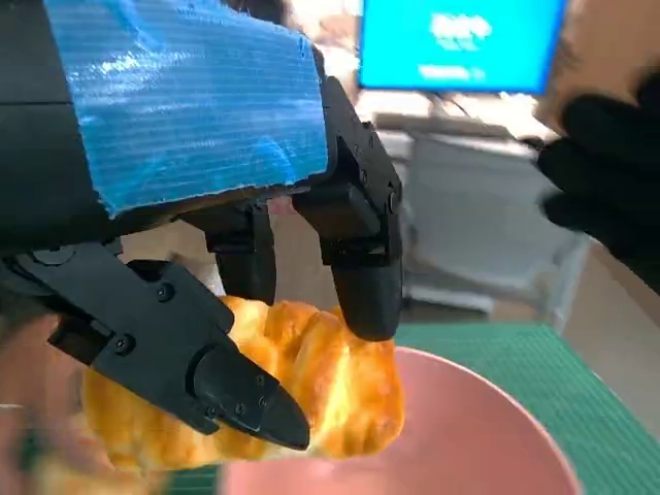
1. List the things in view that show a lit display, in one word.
Screen
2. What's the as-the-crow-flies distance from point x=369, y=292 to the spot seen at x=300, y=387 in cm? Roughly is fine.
approx. 4 centimeters
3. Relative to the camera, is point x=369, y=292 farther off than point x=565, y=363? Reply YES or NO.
NO
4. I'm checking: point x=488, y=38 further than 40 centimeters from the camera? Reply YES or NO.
YES
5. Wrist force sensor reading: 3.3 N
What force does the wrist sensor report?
It reports 3.3 N.
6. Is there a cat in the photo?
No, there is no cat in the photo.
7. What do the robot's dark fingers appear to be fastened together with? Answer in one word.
Screws
